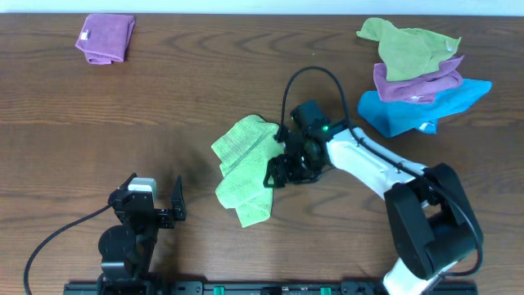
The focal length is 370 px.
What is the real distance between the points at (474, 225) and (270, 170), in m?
0.436
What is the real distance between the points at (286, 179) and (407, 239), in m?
0.330
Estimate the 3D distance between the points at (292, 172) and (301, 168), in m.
0.024
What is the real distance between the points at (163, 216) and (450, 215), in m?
0.477
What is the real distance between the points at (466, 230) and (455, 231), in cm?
1.4
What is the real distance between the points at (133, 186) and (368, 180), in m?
0.468
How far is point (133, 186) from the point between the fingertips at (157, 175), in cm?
5.3
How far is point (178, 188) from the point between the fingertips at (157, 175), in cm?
6.7
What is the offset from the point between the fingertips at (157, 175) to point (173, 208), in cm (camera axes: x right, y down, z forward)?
4.7, 5.8, -5.5
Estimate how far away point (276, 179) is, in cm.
78.8
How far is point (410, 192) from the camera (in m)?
0.460
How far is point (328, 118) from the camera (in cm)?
71.9
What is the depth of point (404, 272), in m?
0.585
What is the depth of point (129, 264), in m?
0.589
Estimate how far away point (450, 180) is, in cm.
46.6
